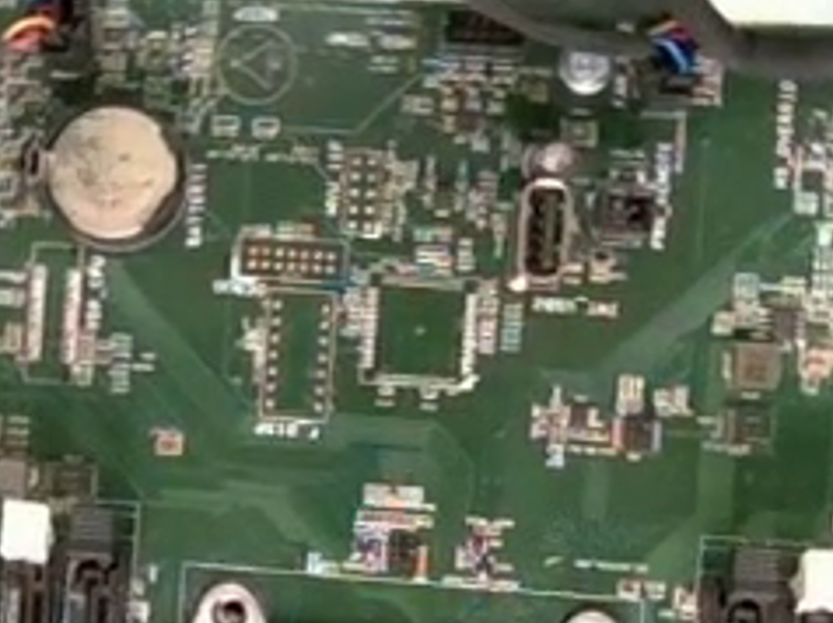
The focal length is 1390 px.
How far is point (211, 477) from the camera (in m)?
0.22
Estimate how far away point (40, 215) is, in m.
0.22
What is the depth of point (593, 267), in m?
0.21
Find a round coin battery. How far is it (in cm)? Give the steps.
Position in the image: (110, 176)
Edges: (65, 126), (159, 220)
Apparent size = sqrt((159 - 65)^2 + (220 - 126)^2) = 133 px
True size: about 2.0 cm
Distance = focal length * true size / apparent size = 1390 * 2.0 / 133 = 20.9 cm
